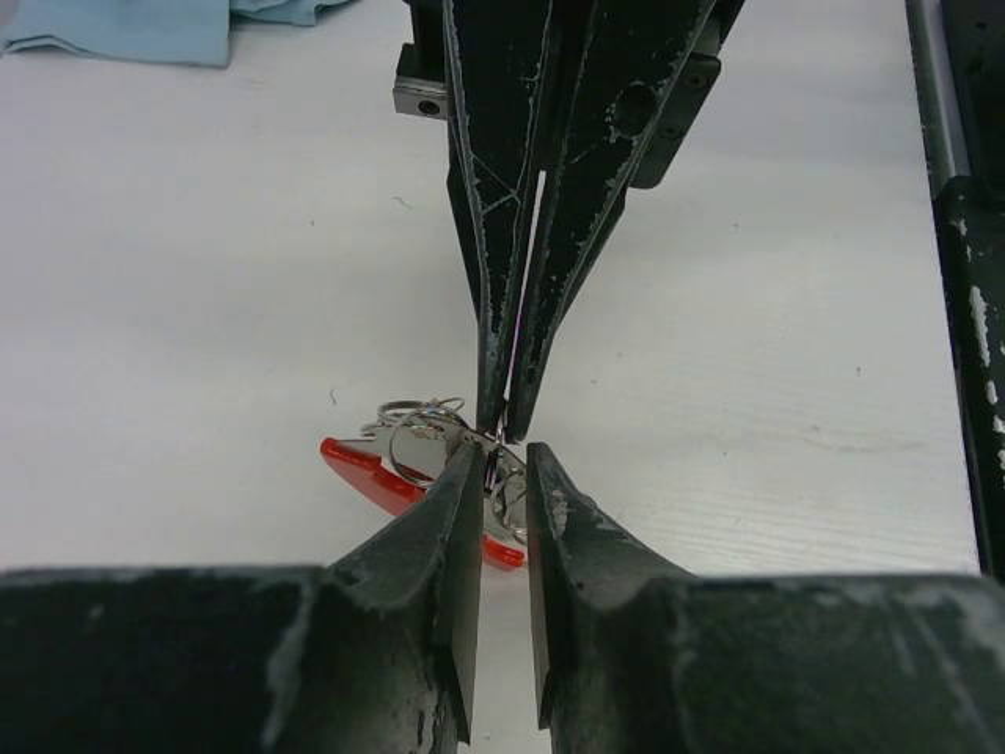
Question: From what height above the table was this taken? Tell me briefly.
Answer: The camera is at 0.282 m.

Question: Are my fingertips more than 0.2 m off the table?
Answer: No.

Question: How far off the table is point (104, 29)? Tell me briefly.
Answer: Its height is 0.016 m.

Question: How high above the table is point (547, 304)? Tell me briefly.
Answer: Its height is 0.171 m.

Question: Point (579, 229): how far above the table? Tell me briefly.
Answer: Its height is 0.184 m.

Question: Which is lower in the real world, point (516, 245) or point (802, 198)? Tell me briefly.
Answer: It's point (802, 198).

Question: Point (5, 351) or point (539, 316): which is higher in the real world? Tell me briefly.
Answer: It's point (539, 316).

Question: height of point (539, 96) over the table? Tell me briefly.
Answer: It's 0.206 m up.

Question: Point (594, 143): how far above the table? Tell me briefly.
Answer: It's 0.198 m up.

